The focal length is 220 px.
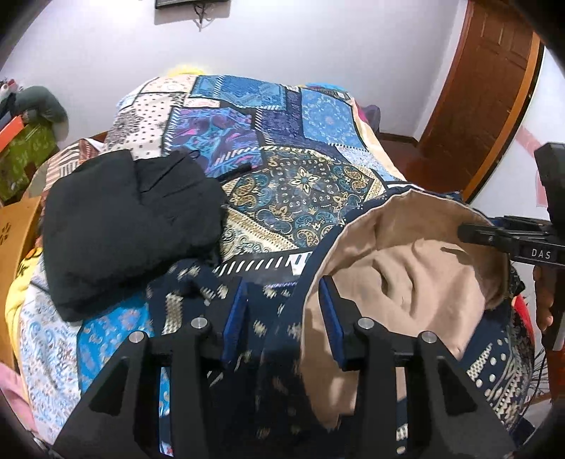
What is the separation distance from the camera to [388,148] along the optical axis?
1686 millimetres

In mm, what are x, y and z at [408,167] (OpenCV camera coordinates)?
(1063, -511, 1574)

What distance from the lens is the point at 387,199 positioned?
13.8 cm

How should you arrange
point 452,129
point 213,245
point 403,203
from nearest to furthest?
point 403,203
point 213,245
point 452,129

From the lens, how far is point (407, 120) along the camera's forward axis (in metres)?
1.676

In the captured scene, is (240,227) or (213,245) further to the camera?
(240,227)

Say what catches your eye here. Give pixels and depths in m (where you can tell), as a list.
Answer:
- navy patterned hooded garment (268, 318)
- patchwork bedspread (304, 184): 0.268 m
- brown door (487, 88)
- folded black garment (127, 226): 0.175 m

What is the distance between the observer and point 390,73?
4.038ft

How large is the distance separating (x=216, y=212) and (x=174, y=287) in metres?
0.090

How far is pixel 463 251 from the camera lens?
159 millimetres

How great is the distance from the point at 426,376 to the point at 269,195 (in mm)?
243

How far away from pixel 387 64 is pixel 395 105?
1.396ft

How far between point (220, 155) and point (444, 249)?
318 mm

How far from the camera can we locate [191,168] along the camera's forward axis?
30.0cm

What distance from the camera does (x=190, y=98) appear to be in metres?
0.413

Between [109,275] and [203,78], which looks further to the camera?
[203,78]

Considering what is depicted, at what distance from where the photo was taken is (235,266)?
0.222m

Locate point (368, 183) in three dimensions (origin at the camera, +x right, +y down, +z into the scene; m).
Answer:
(0.121, -0.064, 0.285)
